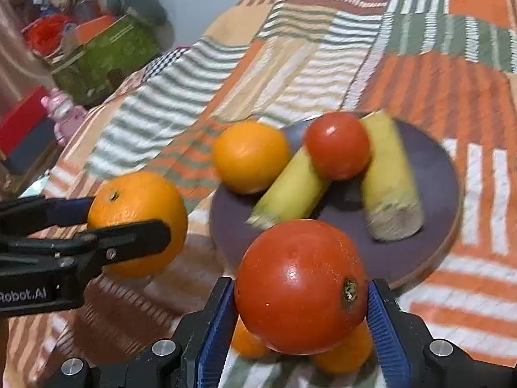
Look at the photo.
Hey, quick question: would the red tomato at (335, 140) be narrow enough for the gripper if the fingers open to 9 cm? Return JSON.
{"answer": true}
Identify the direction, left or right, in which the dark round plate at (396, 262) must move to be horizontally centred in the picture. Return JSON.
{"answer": "left"}
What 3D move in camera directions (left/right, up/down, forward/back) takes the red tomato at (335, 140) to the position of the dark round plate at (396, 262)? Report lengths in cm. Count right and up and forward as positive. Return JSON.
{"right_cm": 3.6, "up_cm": -7.7, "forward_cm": -1.2}
